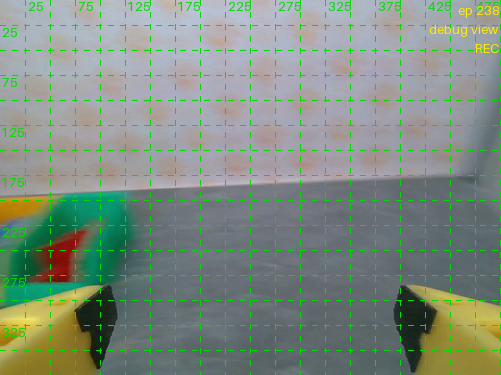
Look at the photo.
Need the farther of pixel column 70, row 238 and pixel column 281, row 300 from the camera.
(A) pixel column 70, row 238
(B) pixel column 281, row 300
A
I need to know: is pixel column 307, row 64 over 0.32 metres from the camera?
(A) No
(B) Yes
B
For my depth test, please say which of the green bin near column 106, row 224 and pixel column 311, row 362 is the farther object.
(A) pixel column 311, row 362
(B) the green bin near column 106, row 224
B
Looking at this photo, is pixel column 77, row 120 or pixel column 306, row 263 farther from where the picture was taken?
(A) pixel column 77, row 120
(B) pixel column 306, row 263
A
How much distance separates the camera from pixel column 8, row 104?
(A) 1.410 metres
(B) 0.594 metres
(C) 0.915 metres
B
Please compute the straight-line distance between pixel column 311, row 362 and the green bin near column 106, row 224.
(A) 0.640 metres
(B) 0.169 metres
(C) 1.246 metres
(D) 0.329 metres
D
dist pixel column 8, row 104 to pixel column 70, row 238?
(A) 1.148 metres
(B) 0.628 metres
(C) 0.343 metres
C
